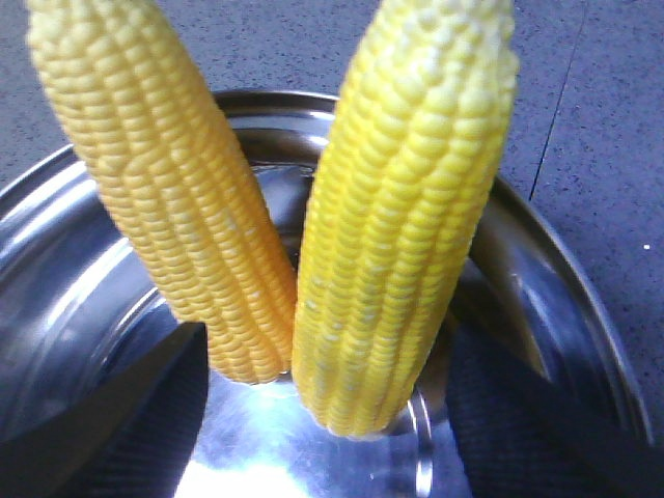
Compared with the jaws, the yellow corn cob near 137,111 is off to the left.
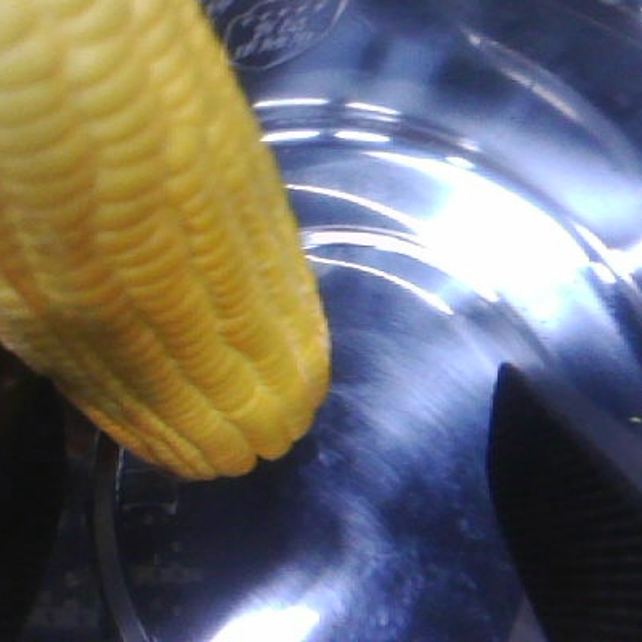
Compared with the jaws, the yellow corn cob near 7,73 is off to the left.
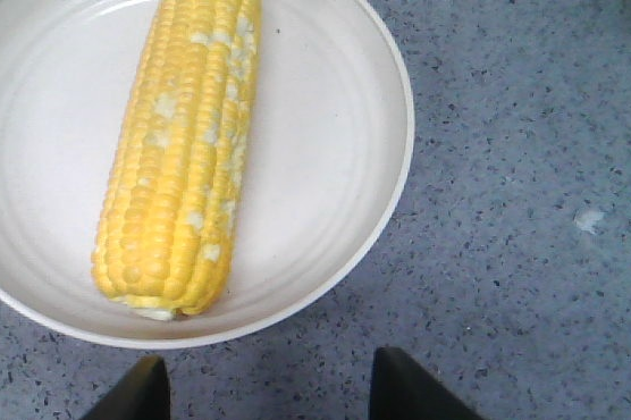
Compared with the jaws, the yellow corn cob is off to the left.
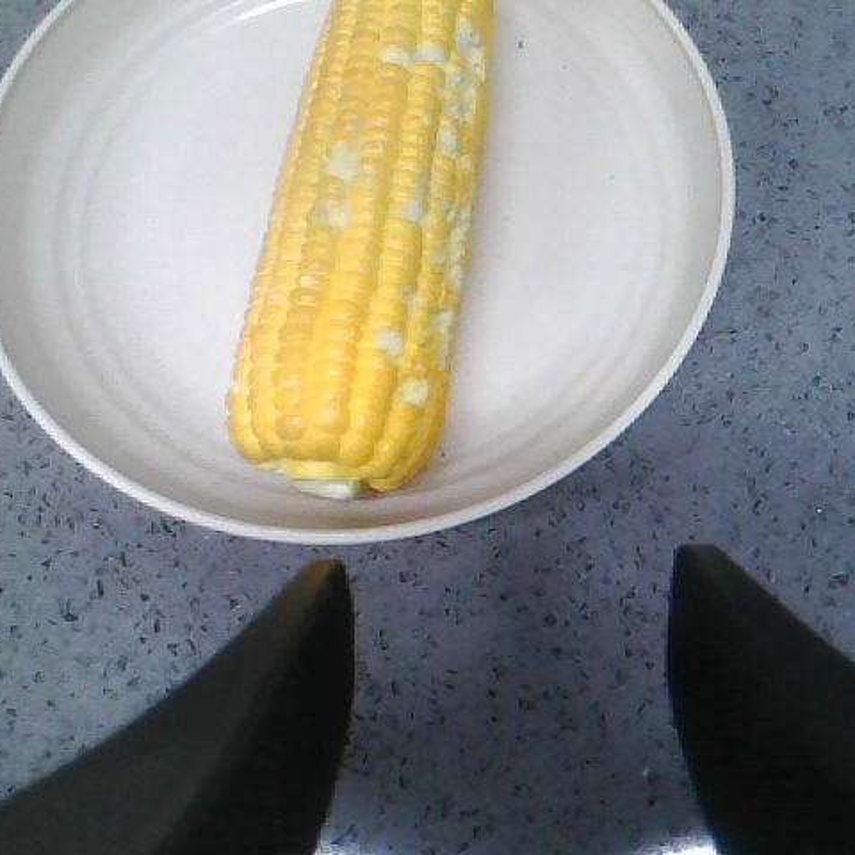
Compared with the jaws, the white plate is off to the left.
